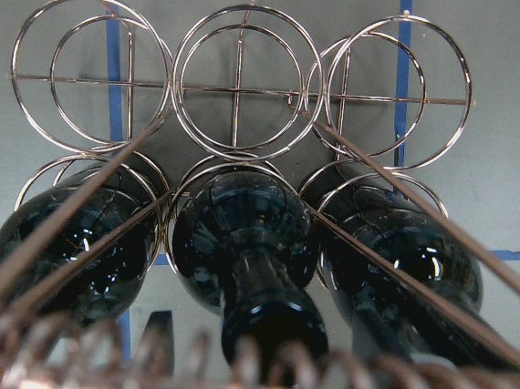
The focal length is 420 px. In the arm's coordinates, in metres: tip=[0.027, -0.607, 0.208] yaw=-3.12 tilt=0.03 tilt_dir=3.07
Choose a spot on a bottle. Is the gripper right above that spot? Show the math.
Bottle: pixel (372, 205)
Going straight down, the gripper lands at: (261, 328)
Error right in the picture ≈ 0.072 m
Error up in the picture ≈ 0.031 m
Picture right, in the arm's axes = (cos(yaw), sin(yaw)) = (cos(-3.12), sin(-3.12)) = (-1.000, -0.022)
Picture up, in the arm's axes = (-sin(yaw), cos(yaw)) = (0.022, -1.000)
Move = error right * picture right + error up * picture up = 0.072 * (-1.000, -0.022) + 0.031 * (0.022, -1.000) = (-0.071, -0.033) m
New position = tip + move = (0.027, -0.607) + (-0.071, -0.033) = (-0.044, -0.640) m
Length of the move = sqrt((-0.071)^2 + (-0.033)^2) = 0.078 m
Lined up (within 0.02 m)? 0.078 >= 0.02, so no
